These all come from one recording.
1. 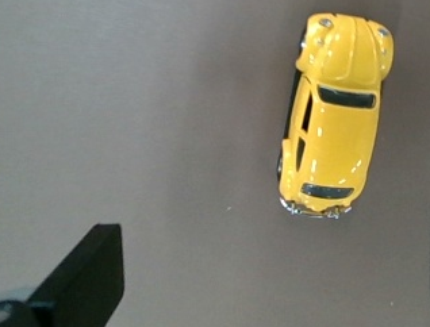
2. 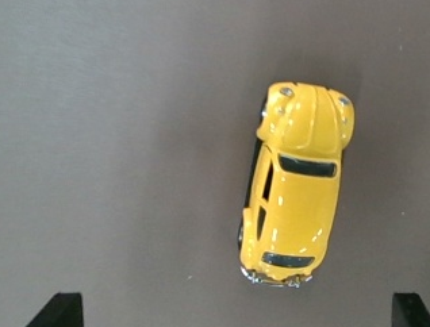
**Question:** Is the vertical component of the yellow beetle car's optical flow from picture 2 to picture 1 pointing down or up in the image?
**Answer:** Up.

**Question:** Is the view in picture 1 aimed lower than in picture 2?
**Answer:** Yes.

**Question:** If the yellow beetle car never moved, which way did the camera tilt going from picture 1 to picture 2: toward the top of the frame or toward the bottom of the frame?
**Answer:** Toward the top of the frame.

